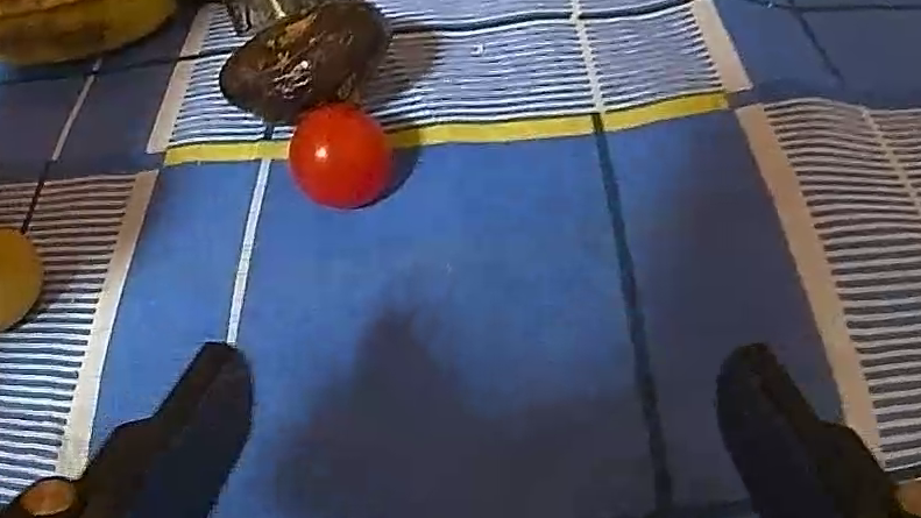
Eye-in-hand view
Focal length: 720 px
**Question:** If the small red tomato at pixel [339, 146] were shoved straight away from the banana, which way would it slide in the camera's view, right or left?
**Answer:** Right

**Question:** For a grab at the centre of this view, which way would the grab be too far relative to the banana, right or left?
**Answer:** Right

